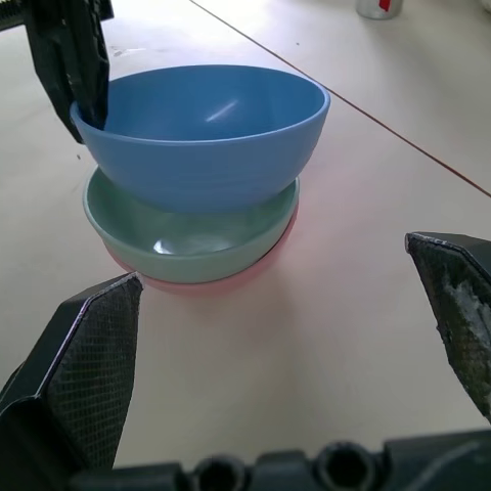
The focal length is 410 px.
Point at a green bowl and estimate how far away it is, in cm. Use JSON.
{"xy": [193, 242], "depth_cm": 24.9}
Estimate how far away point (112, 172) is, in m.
0.19
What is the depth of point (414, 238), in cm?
10.0
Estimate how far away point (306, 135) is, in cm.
18.1
